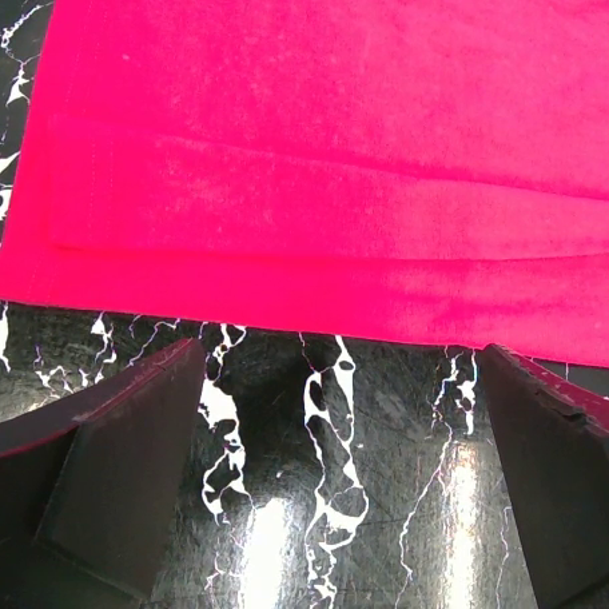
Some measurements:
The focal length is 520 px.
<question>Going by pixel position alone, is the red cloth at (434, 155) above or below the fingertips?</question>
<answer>above</answer>
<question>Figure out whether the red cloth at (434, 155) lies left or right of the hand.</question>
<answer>right</answer>
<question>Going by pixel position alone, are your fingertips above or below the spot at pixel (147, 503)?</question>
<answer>above</answer>
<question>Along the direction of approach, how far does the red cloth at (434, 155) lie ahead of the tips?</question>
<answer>approximately 16.1 cm</answer>
